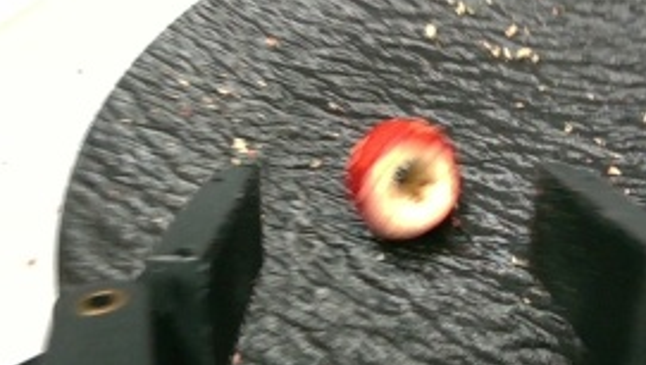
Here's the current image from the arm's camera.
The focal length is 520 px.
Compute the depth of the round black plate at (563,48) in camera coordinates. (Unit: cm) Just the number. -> 16.1
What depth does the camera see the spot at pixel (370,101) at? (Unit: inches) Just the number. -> 7.0
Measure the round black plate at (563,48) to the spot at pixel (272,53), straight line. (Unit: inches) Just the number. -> 4.1
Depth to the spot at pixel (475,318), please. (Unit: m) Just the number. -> 0.129
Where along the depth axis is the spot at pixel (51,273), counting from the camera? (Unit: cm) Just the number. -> 19.0
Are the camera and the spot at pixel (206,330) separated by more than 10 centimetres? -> no
